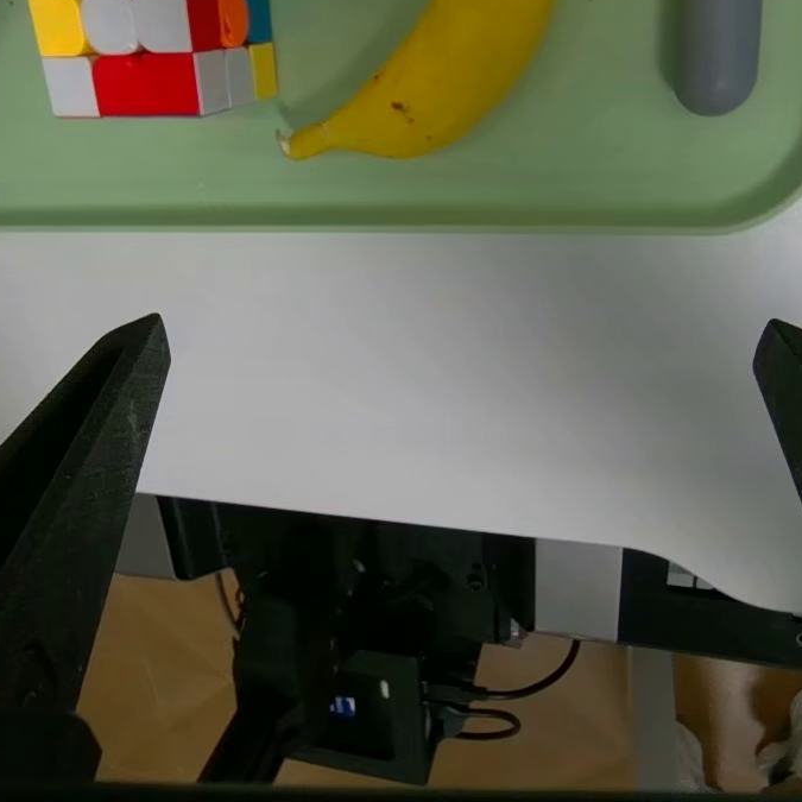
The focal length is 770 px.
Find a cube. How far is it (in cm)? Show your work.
Location: (151, 13)
Endpoints: (35, 32), (271, 32)
Span in the image = 271 - 35 = 236 px
Real span ~ 7.5 cm
Depth = focal length * real span / span in the image = 770 * 7.5 / 236 = 24.5 cm
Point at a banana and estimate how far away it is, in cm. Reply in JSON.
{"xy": [441, 84], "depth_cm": 23.1}
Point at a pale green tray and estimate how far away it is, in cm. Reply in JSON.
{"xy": [589, 156], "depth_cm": 26.1}
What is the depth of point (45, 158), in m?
0.321
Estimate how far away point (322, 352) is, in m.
0.328
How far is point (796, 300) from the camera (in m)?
0.264
